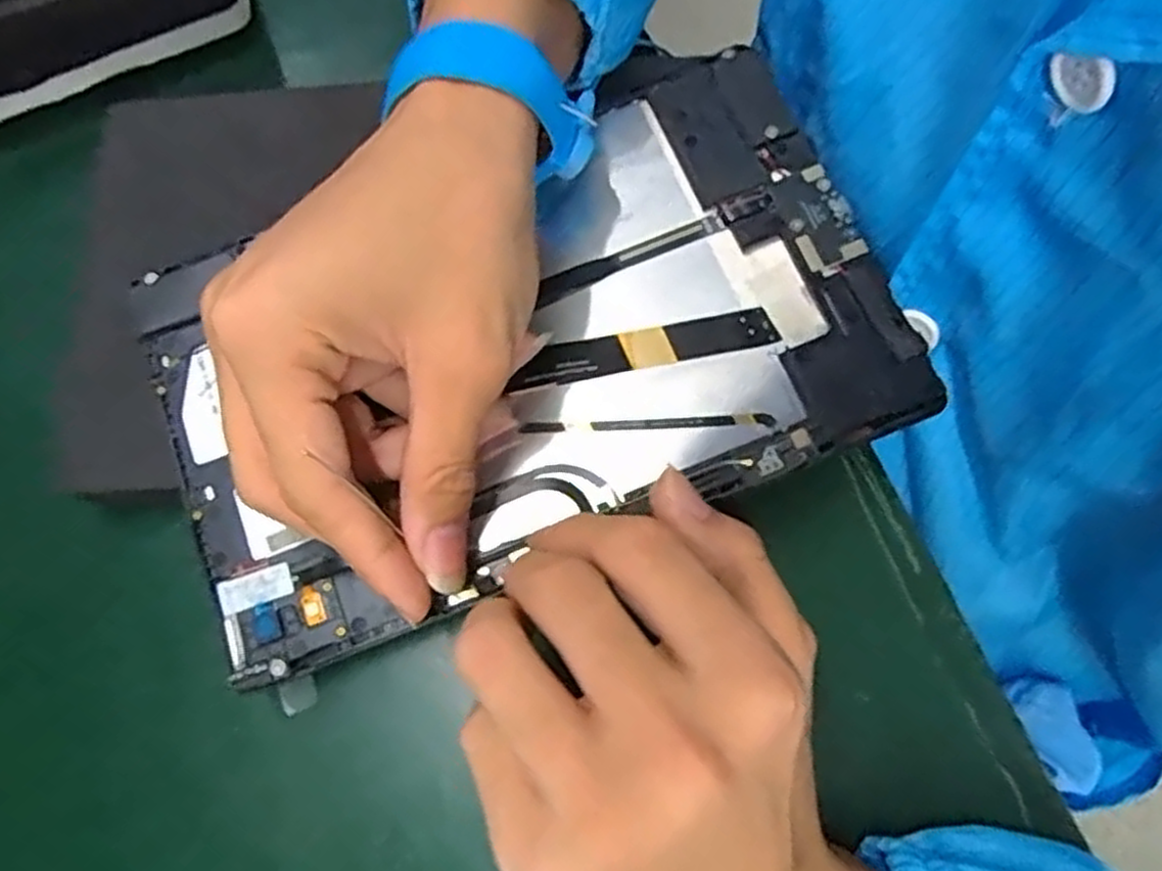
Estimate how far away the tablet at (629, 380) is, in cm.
26.6
